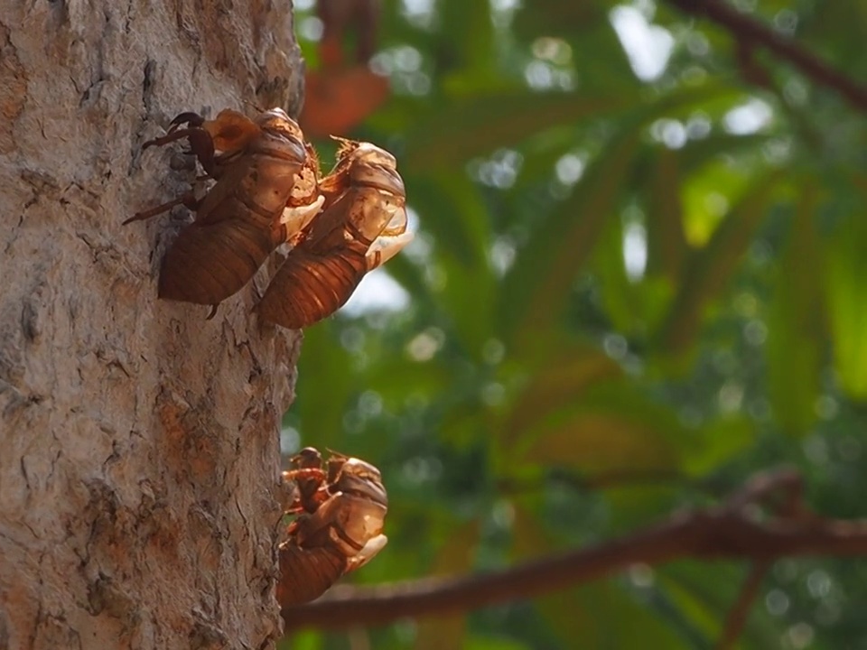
Compute the depth of the brown cicada shell located at (236, 201) in camera coordinates.
1: 627 mm
2: 326 mm
3: 169 mm

2

At what distance from the camera does pixel (188, 260) appear?
1: 323 mm
2: 687 mm

1

Need depth of pixel (135, 402) from the camera.
1: 454 mm
2: 319 mm
3: 225 mm
4: 645 mm

2

Pixel (126, 334) — depth?
1: 517 mm
2: 835 mm
3: 199 mm
4: 321 mm

4

